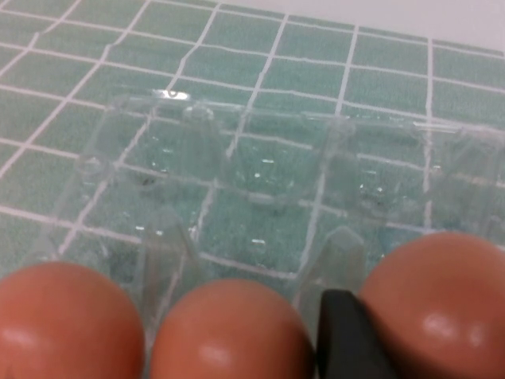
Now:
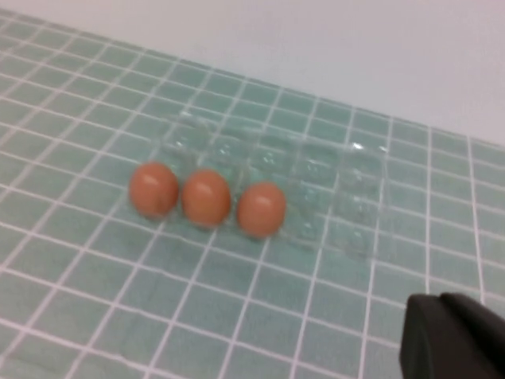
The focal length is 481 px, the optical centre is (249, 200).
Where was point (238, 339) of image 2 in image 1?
out of view
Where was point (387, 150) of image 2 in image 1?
out of view
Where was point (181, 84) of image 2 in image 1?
[163, 38]
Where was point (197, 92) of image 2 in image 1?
[193, 50]
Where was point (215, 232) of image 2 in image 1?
out of view
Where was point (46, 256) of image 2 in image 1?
out of view
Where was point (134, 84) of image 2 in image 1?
[70, 44]
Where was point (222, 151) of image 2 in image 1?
[257, 174]
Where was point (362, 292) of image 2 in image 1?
out of view
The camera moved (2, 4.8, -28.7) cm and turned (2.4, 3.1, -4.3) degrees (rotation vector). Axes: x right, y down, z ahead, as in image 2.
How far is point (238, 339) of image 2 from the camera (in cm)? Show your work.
Match in image 1: out of view, so can't triangulate
Depth ≈ 35.9 cm
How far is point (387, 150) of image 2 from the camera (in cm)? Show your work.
Match in image 1: out of view, so can't triangulate
Depth ≈ 55.0 cm
